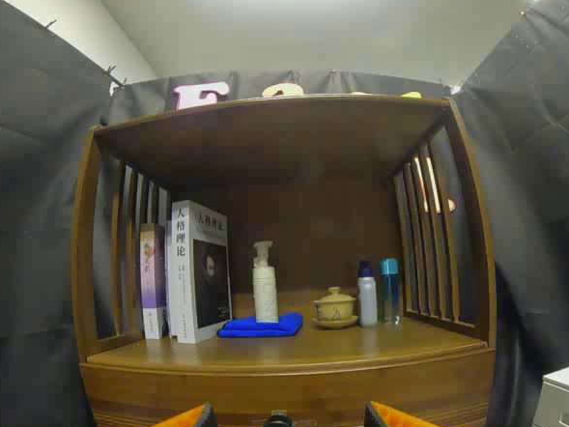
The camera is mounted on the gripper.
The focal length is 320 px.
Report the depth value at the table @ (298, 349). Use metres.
0.386 metres from the camera.
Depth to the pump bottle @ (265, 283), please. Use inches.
Estimated at 22.3 inches.
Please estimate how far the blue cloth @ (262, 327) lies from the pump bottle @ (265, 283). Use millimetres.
~98 millimetres
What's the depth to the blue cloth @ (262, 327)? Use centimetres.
Somewhere near 50.0 centimetres.
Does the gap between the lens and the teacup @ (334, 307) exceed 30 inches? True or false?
False
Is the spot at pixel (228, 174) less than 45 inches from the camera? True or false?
True
